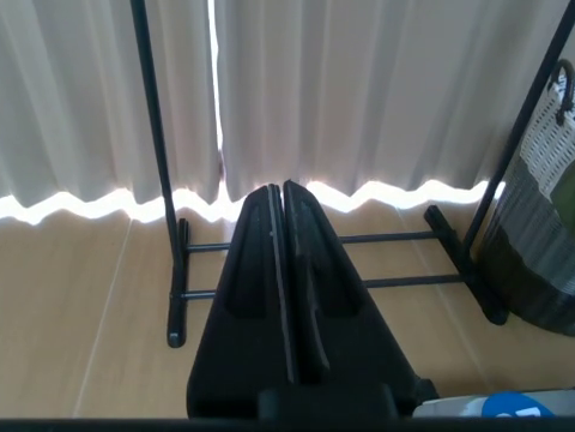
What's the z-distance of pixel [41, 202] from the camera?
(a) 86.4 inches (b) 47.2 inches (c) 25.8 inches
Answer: b
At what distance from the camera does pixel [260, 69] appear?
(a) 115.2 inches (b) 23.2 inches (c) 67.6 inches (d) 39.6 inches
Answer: d
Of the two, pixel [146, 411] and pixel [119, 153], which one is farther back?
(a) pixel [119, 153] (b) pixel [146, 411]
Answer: a
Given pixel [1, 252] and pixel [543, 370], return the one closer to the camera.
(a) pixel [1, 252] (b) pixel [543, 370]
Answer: b
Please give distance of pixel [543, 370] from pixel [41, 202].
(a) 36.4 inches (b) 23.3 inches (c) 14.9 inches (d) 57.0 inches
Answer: d
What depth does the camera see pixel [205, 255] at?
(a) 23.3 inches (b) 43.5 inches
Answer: b
